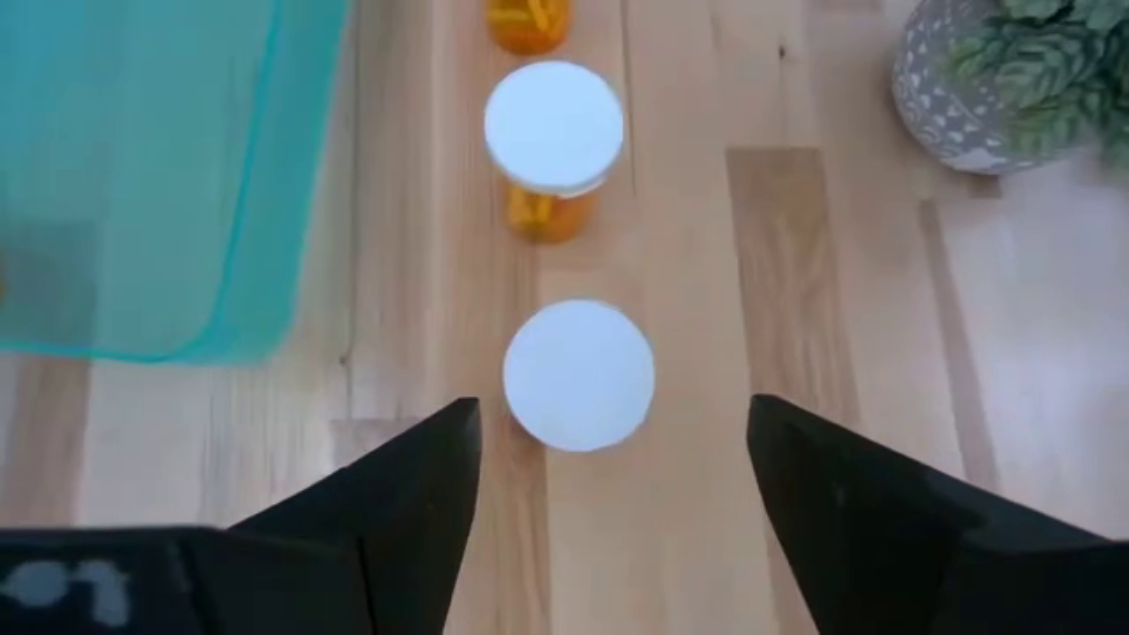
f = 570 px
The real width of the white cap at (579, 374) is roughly 4.5 centimeters.
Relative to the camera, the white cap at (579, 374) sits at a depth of 16.9 centimeters.
